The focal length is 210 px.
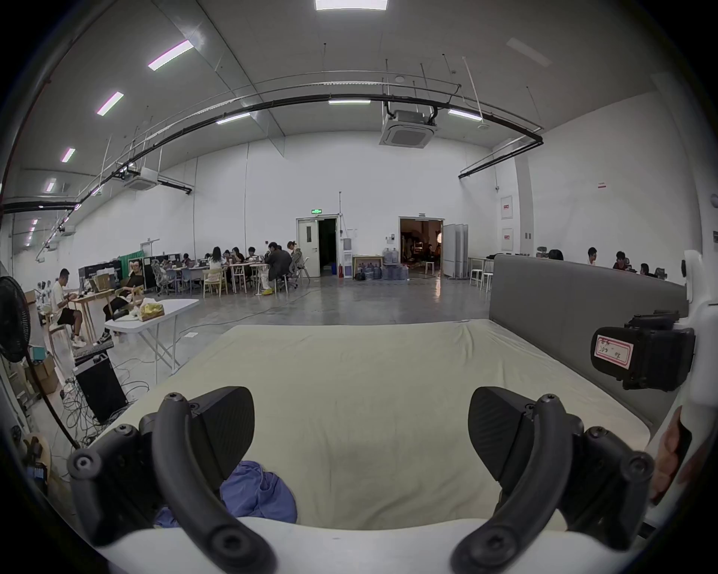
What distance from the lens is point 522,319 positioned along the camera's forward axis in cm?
107.8

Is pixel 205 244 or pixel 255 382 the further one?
pixel 205 244

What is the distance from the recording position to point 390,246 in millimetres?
6998

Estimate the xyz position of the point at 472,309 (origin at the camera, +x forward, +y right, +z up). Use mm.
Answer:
(3437, 2015, -382)

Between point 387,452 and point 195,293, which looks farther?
point 195,293

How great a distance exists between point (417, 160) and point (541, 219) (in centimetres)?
488.7

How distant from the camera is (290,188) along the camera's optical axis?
652.3 centimetres

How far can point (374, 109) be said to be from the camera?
15.820 feet

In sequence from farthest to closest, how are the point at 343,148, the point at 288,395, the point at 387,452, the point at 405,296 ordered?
the point at 343,148 > the point at 405,296 > the point at 288,395 > the point at 387,452

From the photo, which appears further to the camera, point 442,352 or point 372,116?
point 372,116

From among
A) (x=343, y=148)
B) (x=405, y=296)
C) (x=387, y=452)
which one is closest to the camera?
(x=387, y=452)

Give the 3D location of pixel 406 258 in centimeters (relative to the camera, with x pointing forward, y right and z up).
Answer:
(788.9, 178.8, 111.5)

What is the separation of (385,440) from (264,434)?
1.226 feet

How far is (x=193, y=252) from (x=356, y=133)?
7.549 meters

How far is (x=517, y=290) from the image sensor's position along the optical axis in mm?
1138

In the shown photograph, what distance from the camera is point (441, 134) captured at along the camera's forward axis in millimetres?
6005

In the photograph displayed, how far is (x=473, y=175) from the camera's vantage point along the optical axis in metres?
6.618

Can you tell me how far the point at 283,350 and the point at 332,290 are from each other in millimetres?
4084

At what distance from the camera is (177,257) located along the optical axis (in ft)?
21.194

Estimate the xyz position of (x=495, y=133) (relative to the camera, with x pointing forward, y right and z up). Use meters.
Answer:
(5.023, 4.660, 5.285)

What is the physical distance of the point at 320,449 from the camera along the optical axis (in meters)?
0.486

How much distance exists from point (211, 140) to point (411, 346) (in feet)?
28.732

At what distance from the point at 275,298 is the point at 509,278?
4364mm
